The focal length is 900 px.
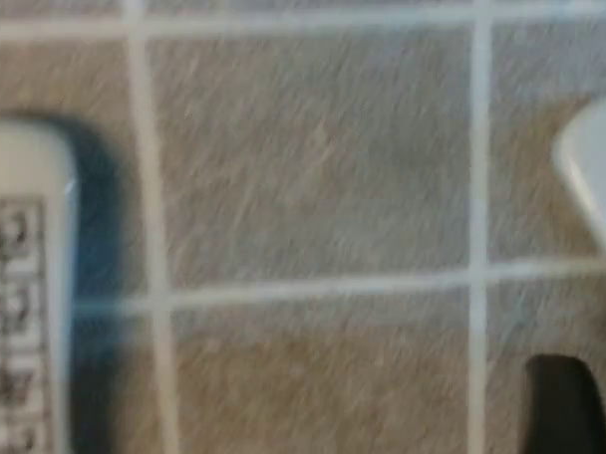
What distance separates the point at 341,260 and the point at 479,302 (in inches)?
0.89

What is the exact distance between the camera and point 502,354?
0.14 metres

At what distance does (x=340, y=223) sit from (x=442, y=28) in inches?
1.23

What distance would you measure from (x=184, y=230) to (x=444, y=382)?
1.83 inches

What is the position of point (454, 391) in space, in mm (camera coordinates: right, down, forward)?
(24, 26, 140)

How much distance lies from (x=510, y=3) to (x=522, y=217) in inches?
1.24

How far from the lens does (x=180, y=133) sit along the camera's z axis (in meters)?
0.12

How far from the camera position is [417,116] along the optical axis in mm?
126

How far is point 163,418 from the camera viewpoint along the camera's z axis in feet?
0.46

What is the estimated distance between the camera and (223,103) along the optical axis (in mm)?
124

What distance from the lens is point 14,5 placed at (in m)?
0.12

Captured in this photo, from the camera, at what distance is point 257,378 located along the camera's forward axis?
0.451 ft

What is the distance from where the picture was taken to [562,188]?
13.1cm

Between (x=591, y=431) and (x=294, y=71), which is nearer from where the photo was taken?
(x=591, y=431)

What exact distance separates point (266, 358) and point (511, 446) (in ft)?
0.14

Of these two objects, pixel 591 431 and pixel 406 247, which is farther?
pixel 406 247

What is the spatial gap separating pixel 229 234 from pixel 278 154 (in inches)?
0.53

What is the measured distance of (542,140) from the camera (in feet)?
0.42

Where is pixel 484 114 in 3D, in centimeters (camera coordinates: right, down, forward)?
(2.6, -1.6, 12.6)

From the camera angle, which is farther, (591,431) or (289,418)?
(289,418)

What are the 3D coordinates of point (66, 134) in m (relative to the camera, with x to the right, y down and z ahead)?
(-0.031, -0.012, 0.124)
